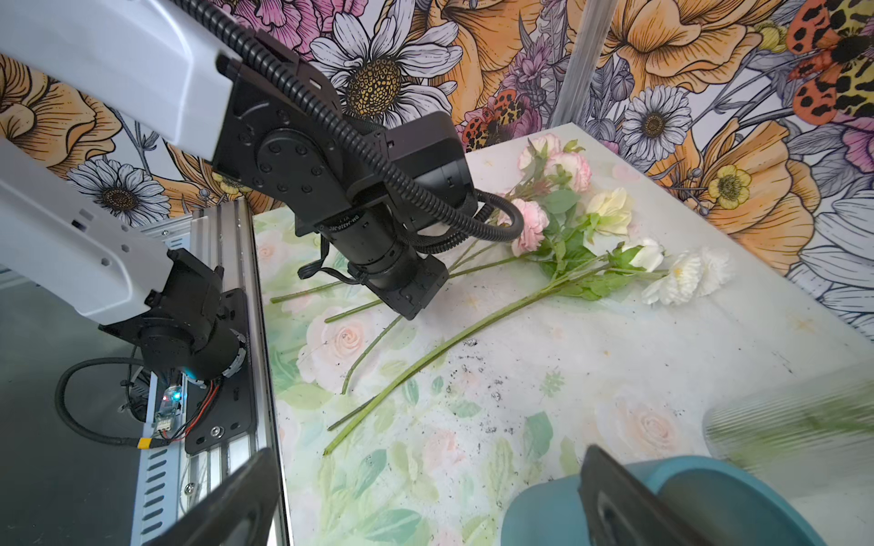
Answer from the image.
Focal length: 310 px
> Is the teal rounded plastic tub at (686,500) positioned to the left or right of the gripper in this frame?
right
> Is the vase at (781,426) positioned to the left or right of the gripper in this frame?
right
> Is it an upward or downward move in the gripper's image to point at the teal rounded plastic tub at (686,500)?
down
> What is the projected distance from the fingertips to the vase at (781,426) along the approach direction?
123 millimeters
> how far ahead along the gripper direction is the teal rounded plastic tub at (686,500)
22 millimeters
